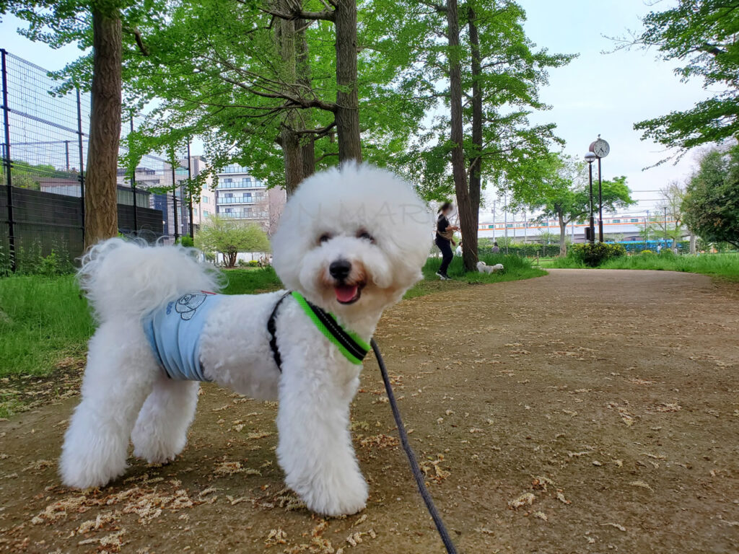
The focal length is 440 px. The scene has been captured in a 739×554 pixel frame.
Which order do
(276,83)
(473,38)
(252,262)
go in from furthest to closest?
(252,262) → (473,38) → (276,83)

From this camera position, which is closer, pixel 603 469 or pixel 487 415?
pixel 603 469

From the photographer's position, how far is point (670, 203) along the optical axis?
3338cm

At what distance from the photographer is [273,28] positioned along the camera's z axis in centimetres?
751

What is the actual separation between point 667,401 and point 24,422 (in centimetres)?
407

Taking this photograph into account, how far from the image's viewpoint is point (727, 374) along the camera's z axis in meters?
3.23

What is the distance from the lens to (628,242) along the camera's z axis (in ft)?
156

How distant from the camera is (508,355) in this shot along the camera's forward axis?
159 inches

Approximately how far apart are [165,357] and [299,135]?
5.83m

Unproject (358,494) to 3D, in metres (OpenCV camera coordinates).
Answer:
(-0.04, 0.86, 1.73)

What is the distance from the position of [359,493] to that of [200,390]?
6.81 feet

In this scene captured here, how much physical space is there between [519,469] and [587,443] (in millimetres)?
497

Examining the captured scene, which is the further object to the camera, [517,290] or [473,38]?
[473,38]

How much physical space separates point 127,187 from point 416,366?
13.3 metres

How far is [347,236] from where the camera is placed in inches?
68.7

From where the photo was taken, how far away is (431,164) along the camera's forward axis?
38.2 feet

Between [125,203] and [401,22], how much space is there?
10.1m

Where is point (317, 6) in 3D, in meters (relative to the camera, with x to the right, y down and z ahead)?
(-1.14, -5.92, 9.55)

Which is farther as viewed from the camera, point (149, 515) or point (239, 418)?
point (239, 418)

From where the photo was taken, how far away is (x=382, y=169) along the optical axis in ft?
6.81

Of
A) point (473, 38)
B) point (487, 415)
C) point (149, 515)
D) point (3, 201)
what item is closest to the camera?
point (149, 515)

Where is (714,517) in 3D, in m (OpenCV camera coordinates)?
(1.26, 0.88, 1.60)

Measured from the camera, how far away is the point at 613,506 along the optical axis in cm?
171
